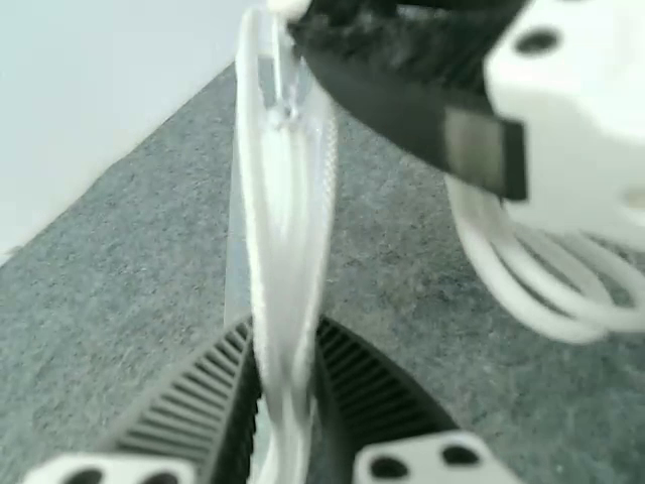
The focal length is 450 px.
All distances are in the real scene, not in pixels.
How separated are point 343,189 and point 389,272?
0.084 m

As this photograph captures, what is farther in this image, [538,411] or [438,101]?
[538,411]

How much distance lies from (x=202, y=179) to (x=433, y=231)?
203mm

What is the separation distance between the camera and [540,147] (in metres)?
0.068

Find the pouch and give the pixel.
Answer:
(288, 202)

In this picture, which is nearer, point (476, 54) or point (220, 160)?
point (476, 54)

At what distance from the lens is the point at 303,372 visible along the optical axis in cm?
11.1

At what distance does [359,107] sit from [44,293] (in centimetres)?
34.4

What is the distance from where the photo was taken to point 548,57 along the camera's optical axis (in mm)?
65

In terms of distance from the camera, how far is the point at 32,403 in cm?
29.7

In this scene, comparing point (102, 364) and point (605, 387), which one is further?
point (102, 364)

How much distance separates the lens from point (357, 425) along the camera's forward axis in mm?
84

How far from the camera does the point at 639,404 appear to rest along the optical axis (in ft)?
0.731

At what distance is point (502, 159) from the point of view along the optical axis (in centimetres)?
7.4

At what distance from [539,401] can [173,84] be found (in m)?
0.463

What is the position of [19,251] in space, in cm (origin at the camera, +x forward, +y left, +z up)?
(38.7, 25.6, -0.7)

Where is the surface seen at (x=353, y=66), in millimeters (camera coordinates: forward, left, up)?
(92, -6, 36)

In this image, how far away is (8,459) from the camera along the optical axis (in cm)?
27.7
